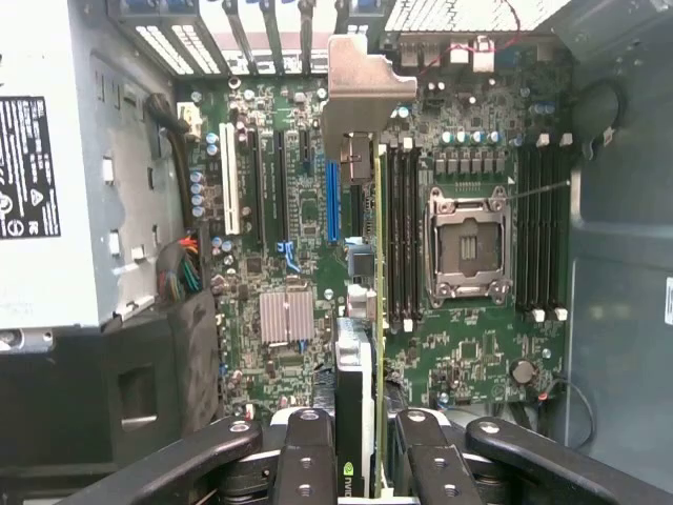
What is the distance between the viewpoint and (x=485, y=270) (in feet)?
1.170

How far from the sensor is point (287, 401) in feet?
1.181

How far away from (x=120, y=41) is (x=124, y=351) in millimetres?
175

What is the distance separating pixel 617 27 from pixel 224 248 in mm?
307

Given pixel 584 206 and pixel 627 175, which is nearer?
pixel 627 175

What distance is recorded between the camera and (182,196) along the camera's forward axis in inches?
13.02

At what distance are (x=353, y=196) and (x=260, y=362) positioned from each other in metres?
0.162

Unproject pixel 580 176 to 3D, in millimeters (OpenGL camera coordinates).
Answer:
(207, 68, -346)

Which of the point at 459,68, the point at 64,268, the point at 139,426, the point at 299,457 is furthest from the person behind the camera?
the point at 459,68

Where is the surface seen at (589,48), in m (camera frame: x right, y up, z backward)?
(0.175, 0.143, -0.281)

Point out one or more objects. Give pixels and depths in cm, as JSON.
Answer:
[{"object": "gpu", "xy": [365, 367], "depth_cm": 12.4}]

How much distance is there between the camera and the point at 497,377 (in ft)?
1.220

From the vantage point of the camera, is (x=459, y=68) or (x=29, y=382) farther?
(x=459, y=68)

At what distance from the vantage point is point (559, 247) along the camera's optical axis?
359 millimetres

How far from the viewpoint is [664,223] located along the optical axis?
10.42 inches

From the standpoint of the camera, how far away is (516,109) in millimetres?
346

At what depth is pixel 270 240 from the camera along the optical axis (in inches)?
13.54

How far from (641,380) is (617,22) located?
23.6 cm
